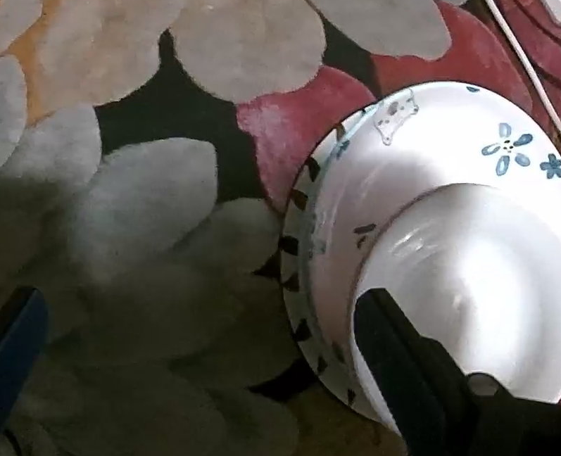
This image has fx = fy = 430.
Of the two, the plain white bowl seen at (475, 299) and the spot at pixel (125, 426), which is closest to the camera? Answer: plain white bowl seen at (475, 299)
What's the camera's distance to the spot at pixel (126, 393) (cm)? A rough figure will do. Answer: 23
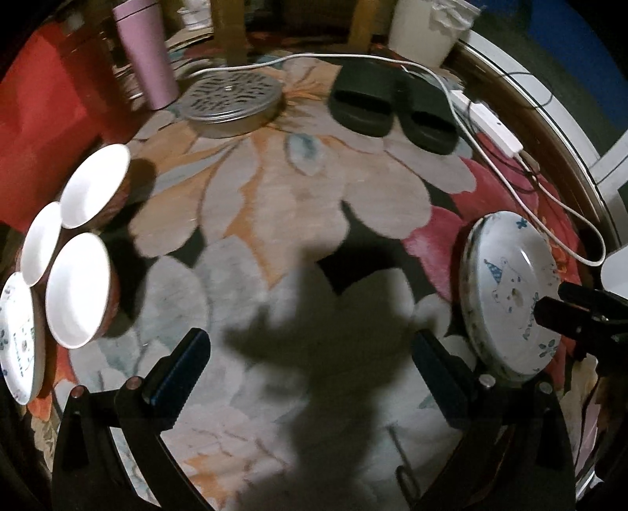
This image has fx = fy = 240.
Of the two, the spot at pixel (224, 211) and the spot at pixel (487, 111), which is closest to the camera? Answer: spot at pixel (224, 211)
What's the camera's distance to the flowered rug seen at (274, 204) (cm)? A rough figure will do. Answer: 23
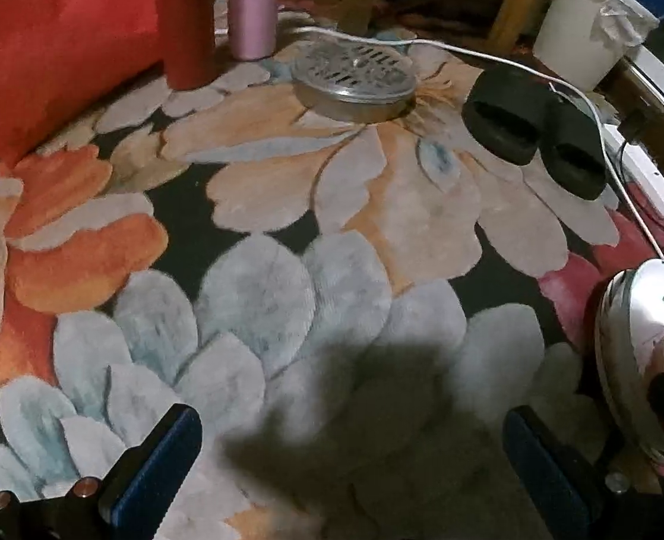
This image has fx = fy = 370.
Of the two, the spot at pixel (315, 438) and the white bin seen at (588, 32), which is closest to the camera? Answer: spot at pixel (315, 438)
What's the camera's distance to the spot at pixel (468, 364) (cm)? A rough figure will do. Answer: 24
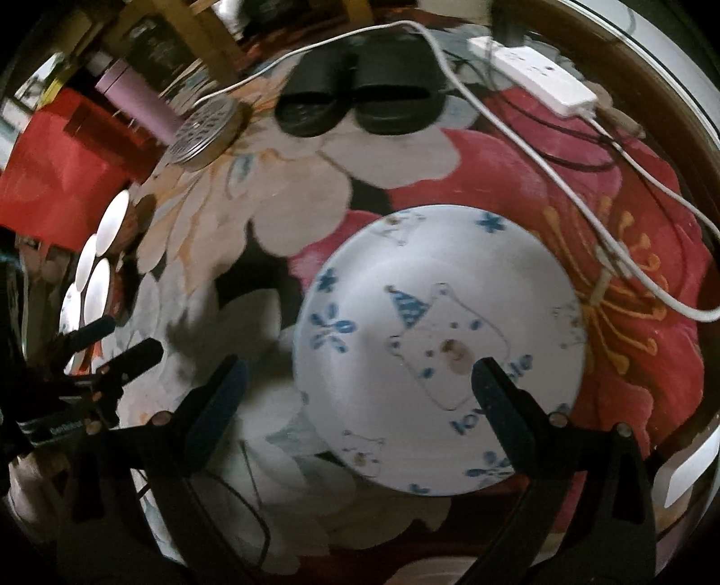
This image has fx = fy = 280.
Of the two, the bear plate seen at (441, 346) and the spot at pixel (487, 375), which is closest to the camera? Answer: spot at pixel (487, 375)
What's the camera's distance to the spot at pixel (362, 417) (cm)? A rough figure will do. Answer: 17
